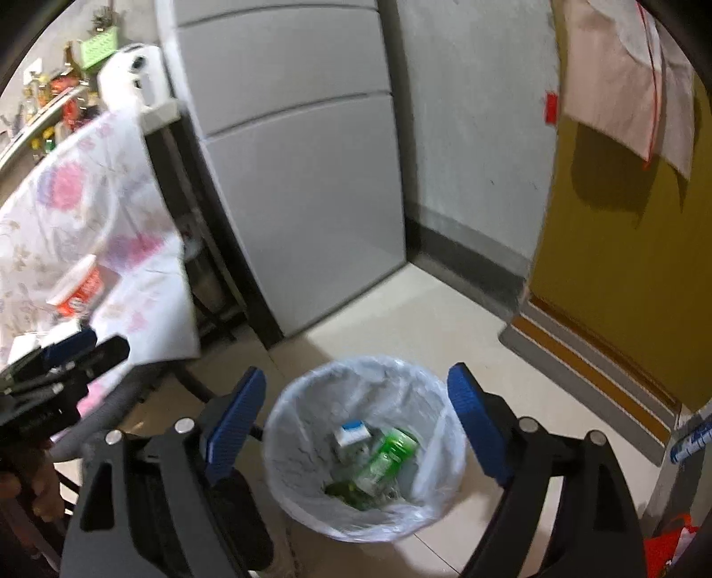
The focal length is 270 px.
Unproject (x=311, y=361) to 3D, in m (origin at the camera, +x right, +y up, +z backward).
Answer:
(-0.123, -0.174, -0.755)

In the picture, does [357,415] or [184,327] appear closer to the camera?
[184,327]

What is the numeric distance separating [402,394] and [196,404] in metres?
0.671

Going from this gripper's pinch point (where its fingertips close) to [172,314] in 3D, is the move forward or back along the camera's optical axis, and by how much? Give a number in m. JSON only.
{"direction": "forward", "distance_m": 0.132}

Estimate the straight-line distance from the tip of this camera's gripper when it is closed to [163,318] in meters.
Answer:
0.249

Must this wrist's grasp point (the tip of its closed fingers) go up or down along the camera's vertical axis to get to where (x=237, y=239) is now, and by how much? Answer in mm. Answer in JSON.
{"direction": "up", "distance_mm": 171}

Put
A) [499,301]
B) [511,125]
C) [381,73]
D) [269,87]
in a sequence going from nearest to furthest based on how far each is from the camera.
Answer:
[269,87] → [511,125] → [381,73] → [499,301]

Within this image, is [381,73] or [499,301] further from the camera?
[499,301]

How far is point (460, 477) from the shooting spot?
26.6 cm

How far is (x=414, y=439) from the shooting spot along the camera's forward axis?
47.3 centimetres

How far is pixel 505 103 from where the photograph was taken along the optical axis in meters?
0.442

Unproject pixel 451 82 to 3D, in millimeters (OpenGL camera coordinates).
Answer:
(246, 559, -507)

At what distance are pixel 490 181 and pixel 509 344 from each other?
45.2cm

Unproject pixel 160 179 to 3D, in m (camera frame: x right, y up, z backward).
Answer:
(-0.469, 0.290, -0.492)

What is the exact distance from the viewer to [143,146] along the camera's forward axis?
0.346m

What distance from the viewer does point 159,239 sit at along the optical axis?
1.489 feet

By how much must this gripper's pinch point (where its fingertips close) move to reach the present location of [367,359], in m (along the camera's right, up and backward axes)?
(0.017, -0.052, -0.276)

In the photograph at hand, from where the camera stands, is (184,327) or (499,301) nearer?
(184,327)

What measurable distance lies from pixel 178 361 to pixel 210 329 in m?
0.630

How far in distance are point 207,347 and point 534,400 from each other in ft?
3.342

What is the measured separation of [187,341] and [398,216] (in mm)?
732

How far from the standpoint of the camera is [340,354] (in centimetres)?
76.2

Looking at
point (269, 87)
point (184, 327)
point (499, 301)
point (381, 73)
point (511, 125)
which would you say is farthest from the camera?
point (499, 301)

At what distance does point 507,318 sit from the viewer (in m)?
0.756

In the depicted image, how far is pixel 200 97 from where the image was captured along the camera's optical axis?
34.1 cm

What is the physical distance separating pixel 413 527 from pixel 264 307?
25.69 inches

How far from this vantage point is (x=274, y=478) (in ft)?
0.947
